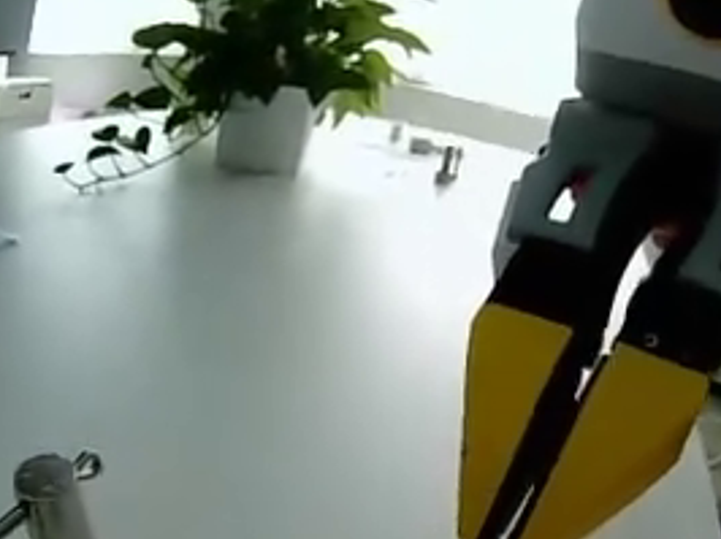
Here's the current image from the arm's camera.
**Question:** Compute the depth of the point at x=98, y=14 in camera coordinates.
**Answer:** 3194 millimetres

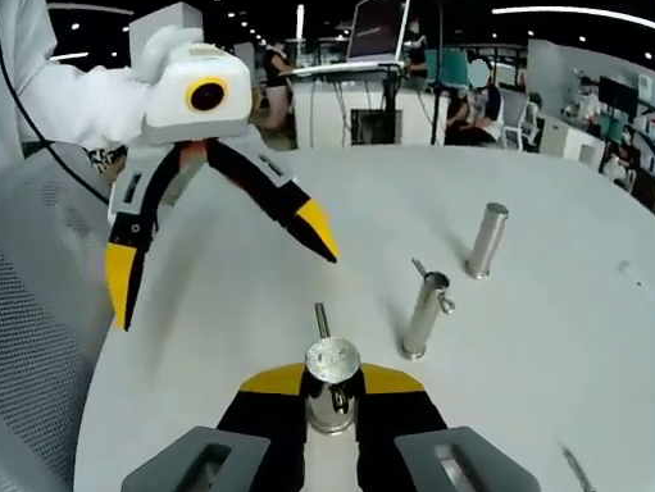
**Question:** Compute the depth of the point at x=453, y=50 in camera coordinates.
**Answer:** 1327 millimetres

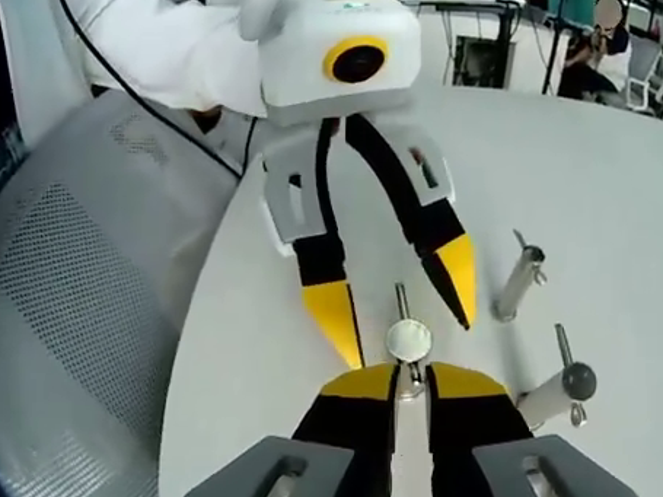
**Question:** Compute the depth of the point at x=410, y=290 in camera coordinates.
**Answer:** 210 millimetres

